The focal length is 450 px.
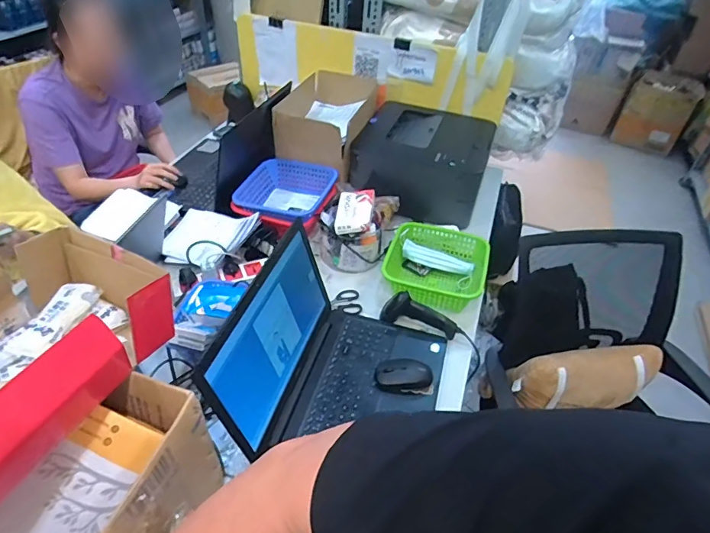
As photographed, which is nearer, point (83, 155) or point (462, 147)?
point (462, 147)

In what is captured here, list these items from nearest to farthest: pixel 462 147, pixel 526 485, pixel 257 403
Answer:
pixel 526 485 < pixel 257 403 < pixel 462 147

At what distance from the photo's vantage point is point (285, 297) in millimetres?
805

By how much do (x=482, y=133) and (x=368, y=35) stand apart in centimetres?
45.7

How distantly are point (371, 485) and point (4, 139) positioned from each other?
1.732 m

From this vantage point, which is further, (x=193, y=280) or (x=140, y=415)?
(x=193, y=280)

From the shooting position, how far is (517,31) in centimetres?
123.4

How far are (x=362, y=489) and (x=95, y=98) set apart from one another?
4.908 ft

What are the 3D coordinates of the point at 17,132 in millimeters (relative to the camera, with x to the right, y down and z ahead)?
(-1097, -435, 1469)

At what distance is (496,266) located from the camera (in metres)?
1.872

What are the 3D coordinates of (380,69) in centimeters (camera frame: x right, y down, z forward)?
(7.9, -60.7, 139.6)

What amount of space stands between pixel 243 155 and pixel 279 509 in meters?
0.996

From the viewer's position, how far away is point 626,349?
1.139m

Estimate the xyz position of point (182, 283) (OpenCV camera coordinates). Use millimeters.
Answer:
(-369, 37, 969)

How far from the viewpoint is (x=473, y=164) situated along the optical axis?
1.157 m

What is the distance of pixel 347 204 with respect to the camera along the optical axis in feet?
3.533

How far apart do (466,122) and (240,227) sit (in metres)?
0.722

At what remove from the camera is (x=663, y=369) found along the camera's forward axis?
1176 mm

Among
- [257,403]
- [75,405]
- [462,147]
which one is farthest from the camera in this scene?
[462,147]

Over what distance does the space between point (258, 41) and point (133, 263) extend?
113.2cm

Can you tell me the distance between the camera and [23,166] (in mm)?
1489

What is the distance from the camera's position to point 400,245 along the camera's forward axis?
43.35 inches

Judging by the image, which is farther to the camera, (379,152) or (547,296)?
(547,296)
